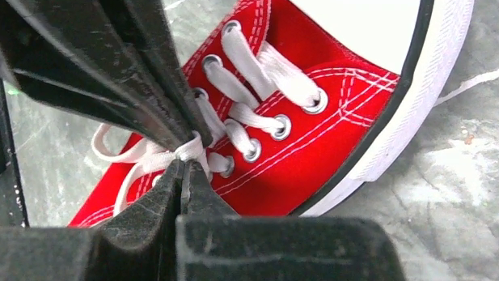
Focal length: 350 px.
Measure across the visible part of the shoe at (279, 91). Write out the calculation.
True span ≈ 8.4 cm
Edge pixels: (217, 27), (366, 181)
Apparent span = sqrt((366 - 217)^2 + (181 - 27)^2) = 214 px
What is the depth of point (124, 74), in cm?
11.1
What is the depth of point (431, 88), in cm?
11.3
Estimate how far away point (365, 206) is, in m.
0.146
